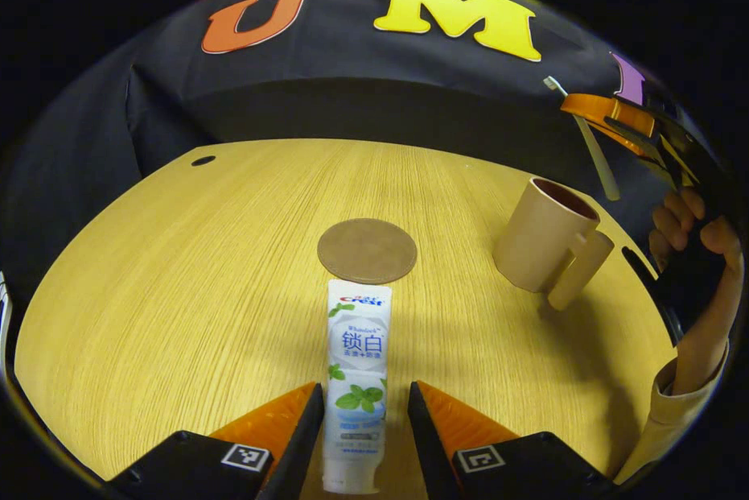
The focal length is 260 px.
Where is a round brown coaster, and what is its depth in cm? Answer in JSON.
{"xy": [365, 249], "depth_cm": 24.0}
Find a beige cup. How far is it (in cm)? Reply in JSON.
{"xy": [552, 250], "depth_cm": 18.0}
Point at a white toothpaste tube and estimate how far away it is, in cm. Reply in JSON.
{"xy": [344, 442], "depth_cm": 11.1}
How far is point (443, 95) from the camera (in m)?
0.366
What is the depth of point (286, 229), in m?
0.254
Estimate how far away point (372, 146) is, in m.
0.472
